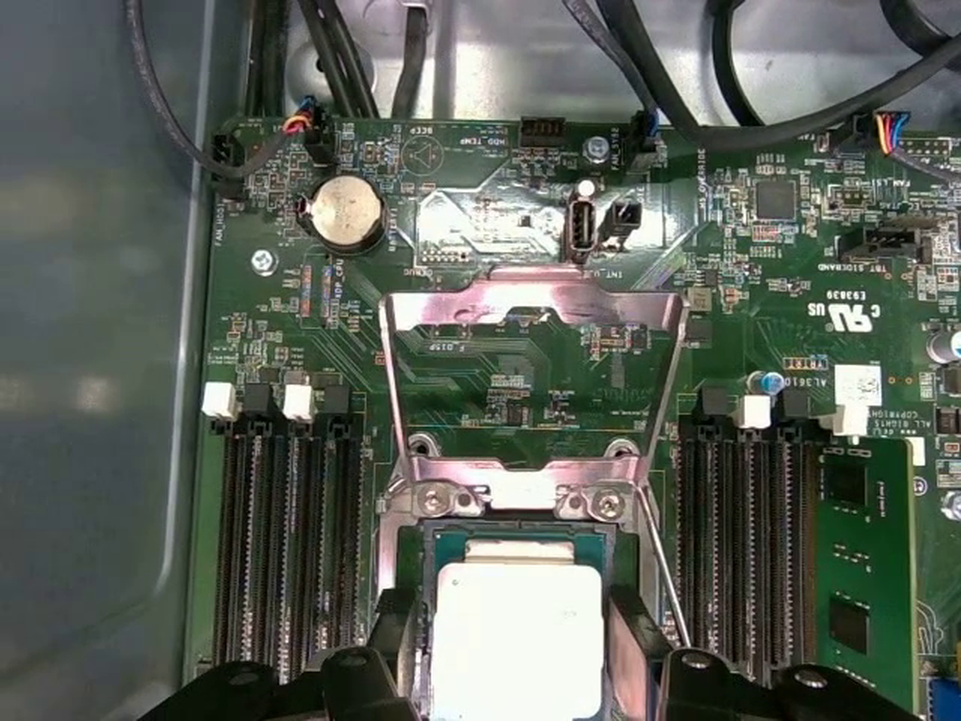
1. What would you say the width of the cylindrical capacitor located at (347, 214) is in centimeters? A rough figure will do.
2 cm
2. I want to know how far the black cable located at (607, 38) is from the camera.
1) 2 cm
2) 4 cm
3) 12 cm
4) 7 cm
3) 12 cm
